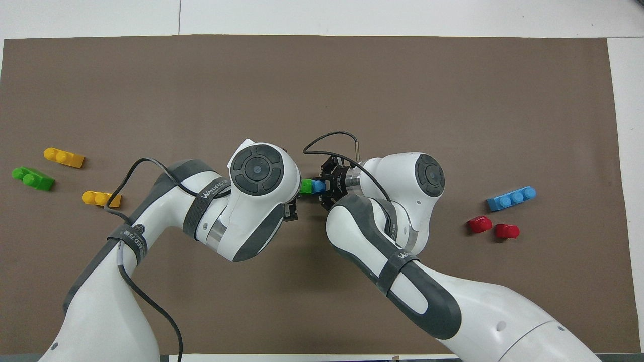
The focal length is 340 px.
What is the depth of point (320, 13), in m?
0.912
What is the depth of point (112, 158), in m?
0.866
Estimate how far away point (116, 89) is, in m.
0.886
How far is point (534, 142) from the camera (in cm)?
87.3
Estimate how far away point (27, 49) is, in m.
0.914
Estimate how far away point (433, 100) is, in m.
0.882
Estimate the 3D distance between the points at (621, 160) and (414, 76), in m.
0.553
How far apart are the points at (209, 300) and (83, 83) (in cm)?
64.1
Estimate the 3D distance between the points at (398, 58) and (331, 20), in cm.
20.4
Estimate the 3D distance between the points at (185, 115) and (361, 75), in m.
0.462
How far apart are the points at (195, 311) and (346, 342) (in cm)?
36.4
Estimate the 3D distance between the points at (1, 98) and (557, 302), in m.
1.474
